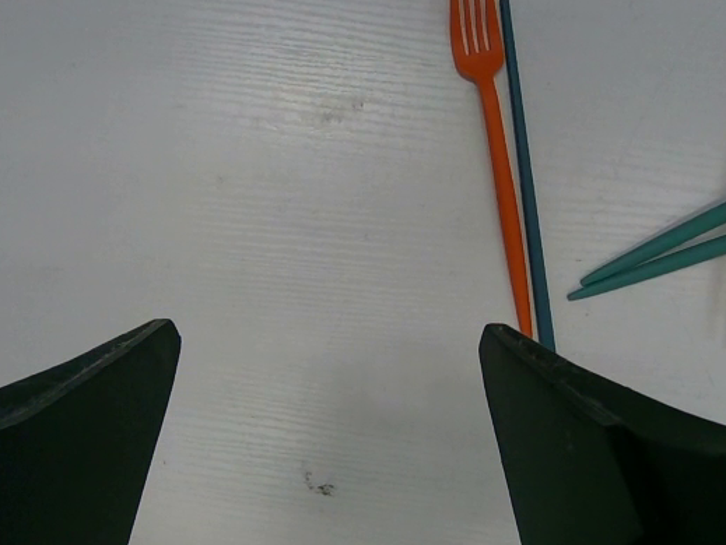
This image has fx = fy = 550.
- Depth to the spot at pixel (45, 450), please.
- 0.086 m
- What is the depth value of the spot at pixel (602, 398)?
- 0.092 m
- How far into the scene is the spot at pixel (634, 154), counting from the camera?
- 0.256 m
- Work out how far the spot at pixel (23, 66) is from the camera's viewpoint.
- 0.264 m
